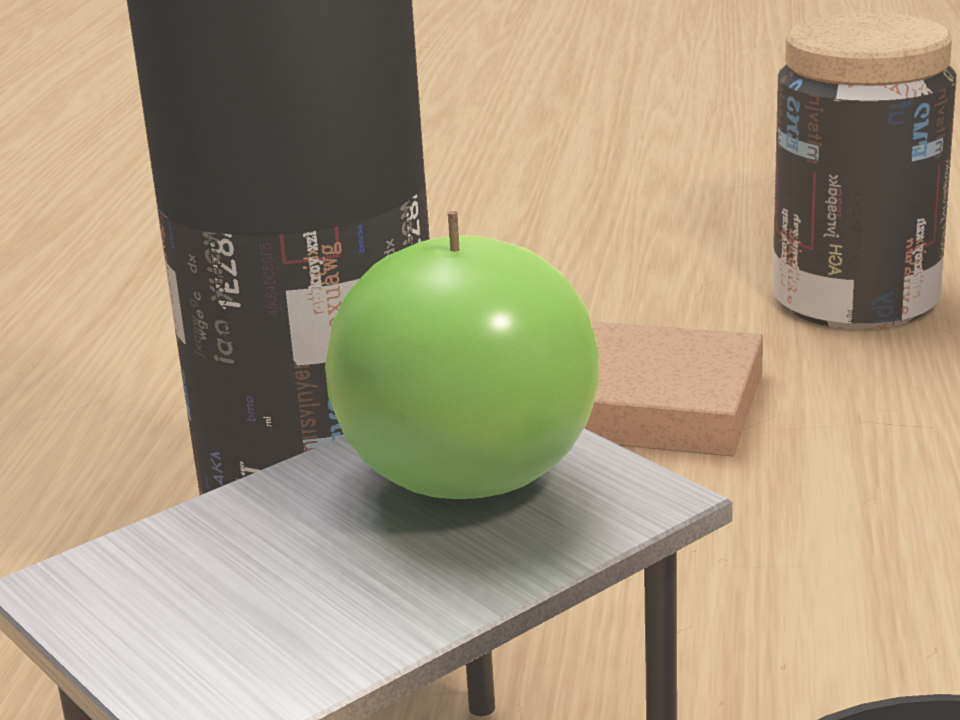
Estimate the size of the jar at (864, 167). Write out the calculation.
True span ≈ 14.8 cm
Opposite edges: (860, 329), (868, 13)
Span in the image = √((868 − 860)² + (329 − 13)²) = 316 px
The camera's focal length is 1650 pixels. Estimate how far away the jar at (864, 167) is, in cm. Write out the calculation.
Distance from the camera = focal length × true span ÷ span in the image = 1650 × 14.8 ÷ 316 = 77.3 cm
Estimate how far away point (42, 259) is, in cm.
92.1
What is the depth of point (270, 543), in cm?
42.5
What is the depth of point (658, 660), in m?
0.447
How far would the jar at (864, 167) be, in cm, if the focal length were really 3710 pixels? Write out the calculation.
Distance from the camera = focal length × true span ÷ span in the image = 3710 × 14.8 ÷ 316 = 173.8 cm
